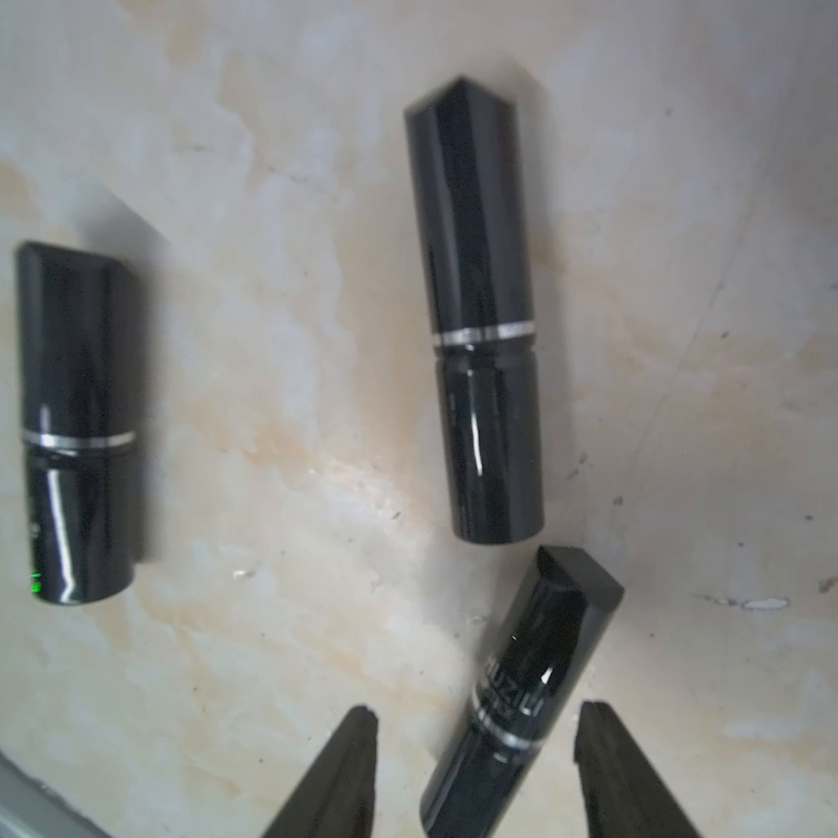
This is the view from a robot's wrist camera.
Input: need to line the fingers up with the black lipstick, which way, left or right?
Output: Right.
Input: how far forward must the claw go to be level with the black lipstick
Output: 0.3 in.
